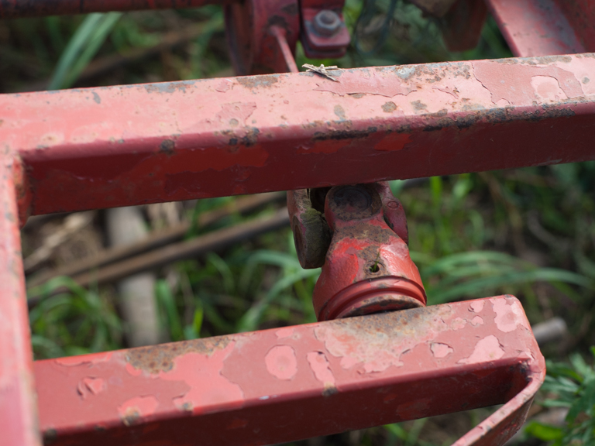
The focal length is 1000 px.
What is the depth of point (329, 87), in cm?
72.3
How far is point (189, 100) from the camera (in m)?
0.696
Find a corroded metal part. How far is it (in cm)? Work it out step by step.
Pixel: (366, 255)
Endpoints: (364, 185), (367, 313)
Size in pixels = √((367 - 364)² + (313 - 185)²) = 128 px
Real size ≈ 9.5 cm
Depth = focal length × real size / size in pixels = 1000 × 9.5 / 128 = 74.2 cm
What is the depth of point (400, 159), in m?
0.732
